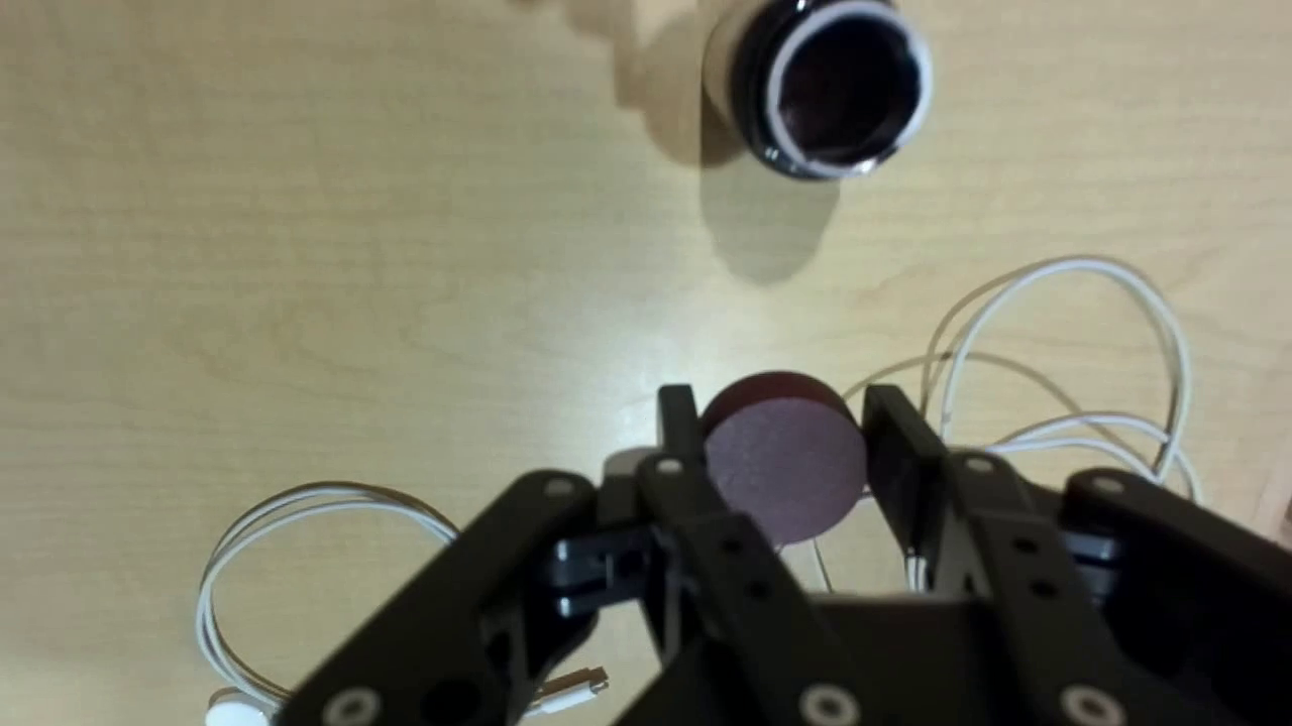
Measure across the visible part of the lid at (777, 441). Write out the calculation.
True size ≈ 3.9 cm
Edges: (741, 379), (829, 529)
Size in the image = sqrt((829 - 741)^2 + (529 - 379)^2) = 174 px
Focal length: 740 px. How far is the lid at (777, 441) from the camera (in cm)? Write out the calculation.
Depth = focal length * true size / size in the image = 740 * 3.9 / 174 = 16.6 cm
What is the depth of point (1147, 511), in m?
0.111
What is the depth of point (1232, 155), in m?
0.260
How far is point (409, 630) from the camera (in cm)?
8.9
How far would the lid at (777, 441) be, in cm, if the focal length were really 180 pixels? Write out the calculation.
Depth = focal length * true size / size in the image = 180 * 3.9 / 174 = 4.0 cm
